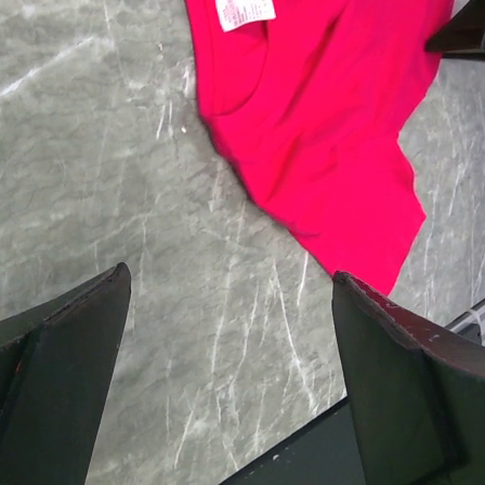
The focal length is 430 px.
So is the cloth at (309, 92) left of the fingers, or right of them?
right
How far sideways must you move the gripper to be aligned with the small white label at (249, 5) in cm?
right by 0.5 centimetres
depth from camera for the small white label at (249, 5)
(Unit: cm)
31.0 centimetres
